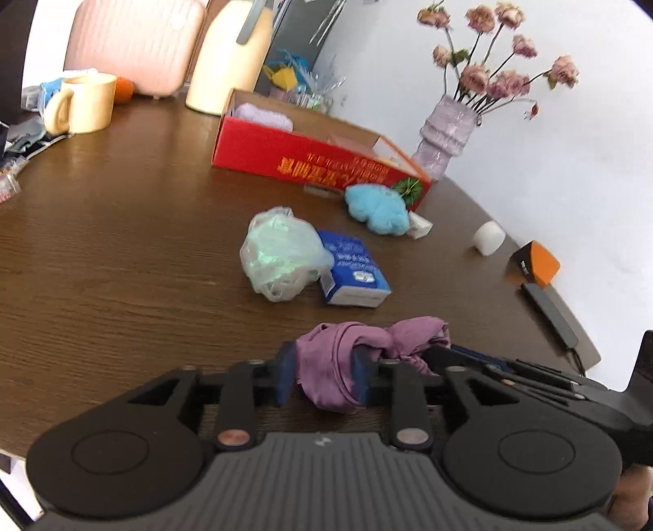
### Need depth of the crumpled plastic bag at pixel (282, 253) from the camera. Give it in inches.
approximately 7.8 in

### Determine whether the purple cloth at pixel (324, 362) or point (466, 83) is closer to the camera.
the purple cloth at pixel (324, 362)

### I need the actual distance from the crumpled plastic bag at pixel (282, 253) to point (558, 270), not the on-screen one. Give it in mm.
approximately 742 mm

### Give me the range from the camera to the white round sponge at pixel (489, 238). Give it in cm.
approximately 48.0 cm

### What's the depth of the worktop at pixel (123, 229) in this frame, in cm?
approximately 21.7 cm

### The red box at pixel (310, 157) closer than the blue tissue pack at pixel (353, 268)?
no

